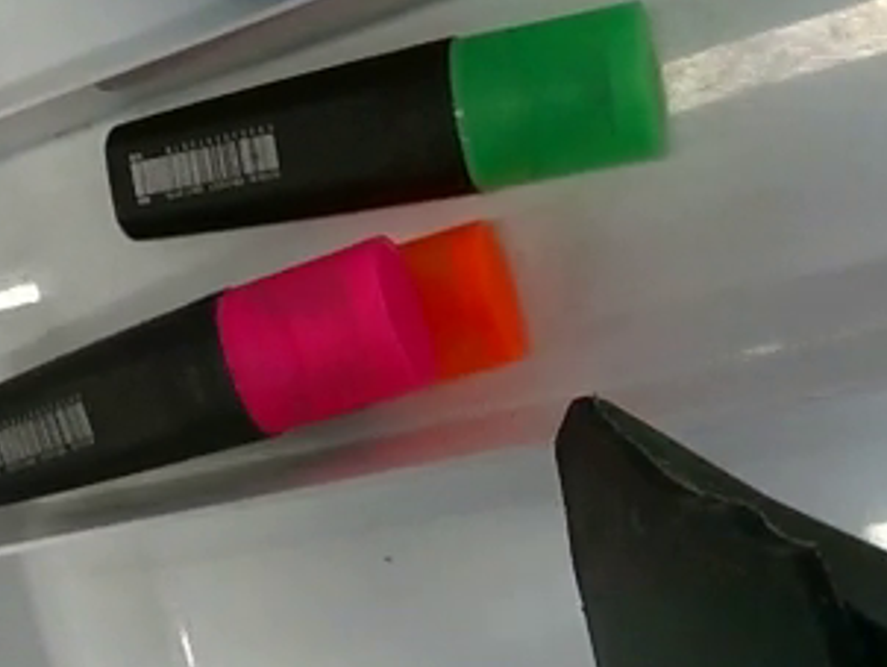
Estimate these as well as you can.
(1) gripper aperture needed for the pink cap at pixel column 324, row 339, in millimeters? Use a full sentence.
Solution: To fit around the pink cap at pixel column 324, row 339, the fingers should spread 35 mm.
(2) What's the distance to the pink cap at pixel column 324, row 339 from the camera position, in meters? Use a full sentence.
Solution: The range from the camera to the pink cap at pixel column 324, row 339 is 0.191 m.
